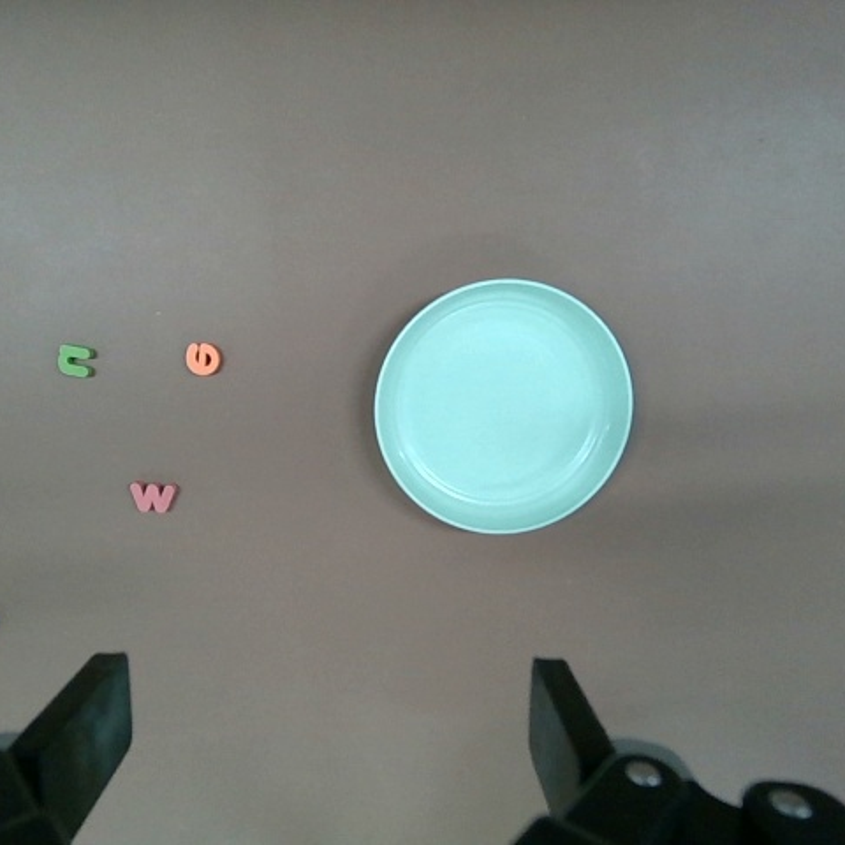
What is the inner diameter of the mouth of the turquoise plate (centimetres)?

19 centimetres.

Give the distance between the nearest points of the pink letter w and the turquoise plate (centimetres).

17 centimetres.

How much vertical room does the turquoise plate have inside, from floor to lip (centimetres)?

2 centimetres.

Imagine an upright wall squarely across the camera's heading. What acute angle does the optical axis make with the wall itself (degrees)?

11 deg.

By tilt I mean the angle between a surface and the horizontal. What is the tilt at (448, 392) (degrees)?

2 deg.

